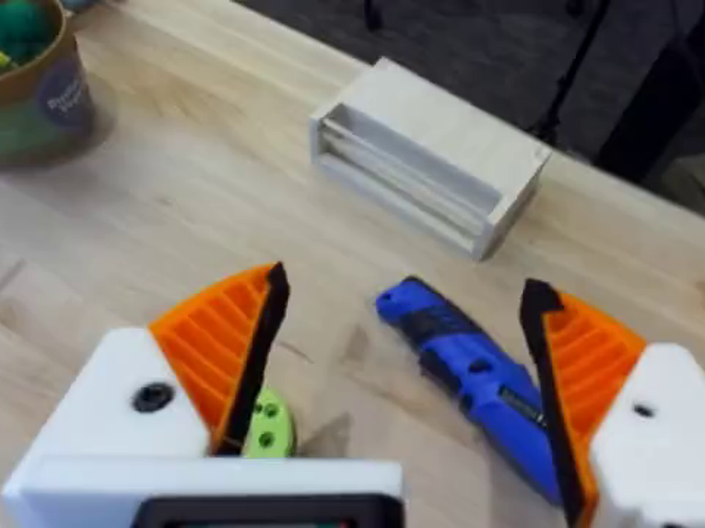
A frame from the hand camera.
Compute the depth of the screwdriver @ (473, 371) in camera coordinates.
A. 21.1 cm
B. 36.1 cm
B
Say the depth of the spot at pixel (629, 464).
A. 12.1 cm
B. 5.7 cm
A
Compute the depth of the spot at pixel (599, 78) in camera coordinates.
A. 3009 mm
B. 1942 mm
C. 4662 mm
B
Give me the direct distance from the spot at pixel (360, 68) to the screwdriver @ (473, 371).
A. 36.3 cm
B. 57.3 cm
A
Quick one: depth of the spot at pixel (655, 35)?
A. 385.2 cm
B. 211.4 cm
B
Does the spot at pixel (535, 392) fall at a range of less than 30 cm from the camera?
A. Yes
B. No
B
